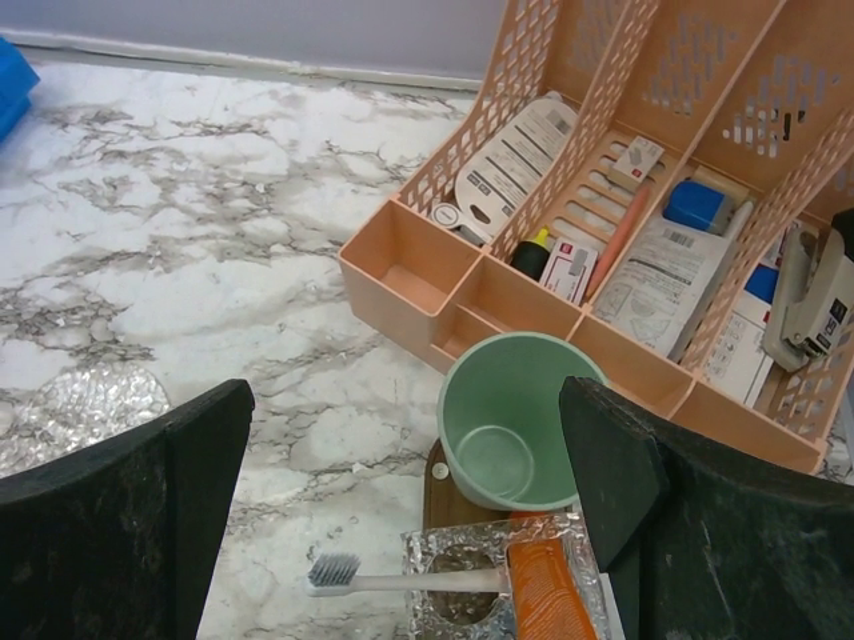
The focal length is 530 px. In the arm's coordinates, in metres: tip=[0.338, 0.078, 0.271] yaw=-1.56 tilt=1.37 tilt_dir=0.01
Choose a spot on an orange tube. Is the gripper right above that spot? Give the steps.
Orange tube: at (547, 600)
Spot straight below the gripper: (413, 516)
Error right in the picture ≈ 0.062 m
Error up in the picture ≈ -0.055 m
Picture right, in the arm's axes = (cos(yaw), sin(yaw)) = (cos(-1.56), sin(-1.56)) = (0.011, -1.000)
Picture up, in the arm's axes = (-sin(yaw), cos(yaw)) = (1.000, 0.011)
Move = error right * picture right + error up * picture up = 0.062 * (0.011, -1.000) + (-0.055) * (1.000, 0.011) = (-0.054, -0.063) m
New position = tip + move = (0.338, 0.078) + (-0.054, -0.063) = (0.284, 0.015) m
Distance to move = sqrt((-0.054)^2 + (-0.063)^2) = 0.083 m
Lined up (within 0.02 m)? 0.083 >= 0.02, so no
